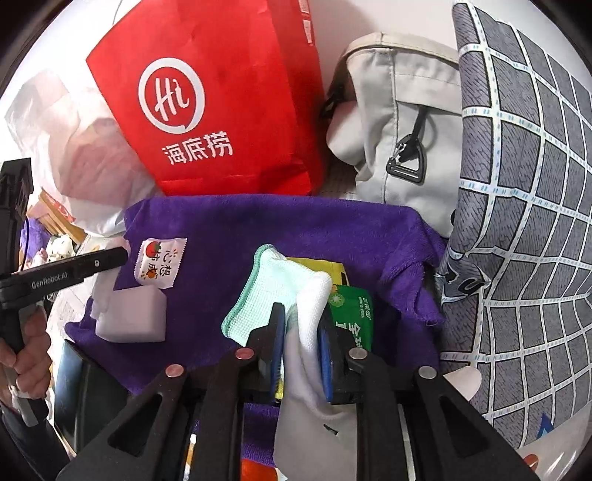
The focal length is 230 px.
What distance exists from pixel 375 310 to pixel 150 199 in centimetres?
30.5

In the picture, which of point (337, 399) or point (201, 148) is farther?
point (201, 148)

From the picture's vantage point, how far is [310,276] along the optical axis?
126 mm

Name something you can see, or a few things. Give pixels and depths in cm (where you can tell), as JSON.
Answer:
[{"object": "grey pouch", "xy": [399, 122], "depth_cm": 14.8}, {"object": "checked grey cloth bag", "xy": [525, 221]}, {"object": "yellow packet", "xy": [325, 266]}, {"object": "green packet", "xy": [355, 315], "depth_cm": 14.1}, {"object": "towel", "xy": [296, 225], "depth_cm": 21.0}, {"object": "white sponge block", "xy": [131, 315], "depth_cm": 16.0}]

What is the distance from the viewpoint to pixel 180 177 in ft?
0.793

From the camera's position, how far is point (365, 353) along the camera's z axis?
0.080 m

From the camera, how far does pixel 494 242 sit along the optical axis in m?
0.104

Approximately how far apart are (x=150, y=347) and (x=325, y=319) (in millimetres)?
180

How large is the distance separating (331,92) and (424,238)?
0.587 feet

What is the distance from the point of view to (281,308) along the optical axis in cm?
11.4

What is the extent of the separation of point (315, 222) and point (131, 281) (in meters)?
0.219

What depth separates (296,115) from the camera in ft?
0.526

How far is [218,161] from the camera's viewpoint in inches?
8.19

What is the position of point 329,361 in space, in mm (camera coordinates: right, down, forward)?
(11, 41, 78)

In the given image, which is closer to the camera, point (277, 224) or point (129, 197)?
point (277, 224)

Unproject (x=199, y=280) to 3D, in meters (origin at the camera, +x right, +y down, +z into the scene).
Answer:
(-0.100, 0.029, 0.209)

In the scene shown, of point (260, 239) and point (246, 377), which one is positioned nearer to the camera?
point (246, 377)

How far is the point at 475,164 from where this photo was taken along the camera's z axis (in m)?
0.089
